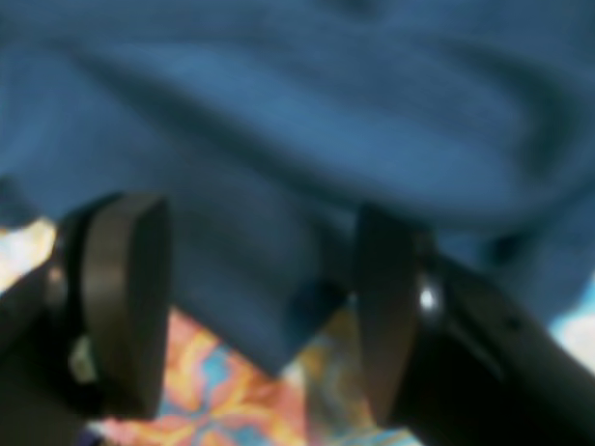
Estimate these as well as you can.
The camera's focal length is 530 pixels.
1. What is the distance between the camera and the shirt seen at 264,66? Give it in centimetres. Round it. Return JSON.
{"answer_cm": 18}
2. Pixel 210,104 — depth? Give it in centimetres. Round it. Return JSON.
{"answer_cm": 18}
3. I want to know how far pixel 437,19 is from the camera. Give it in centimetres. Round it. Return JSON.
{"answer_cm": 19}
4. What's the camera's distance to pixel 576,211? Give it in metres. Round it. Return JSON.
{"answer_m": 0.18}
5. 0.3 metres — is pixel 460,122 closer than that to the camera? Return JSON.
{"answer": true}
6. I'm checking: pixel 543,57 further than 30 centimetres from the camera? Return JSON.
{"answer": false}
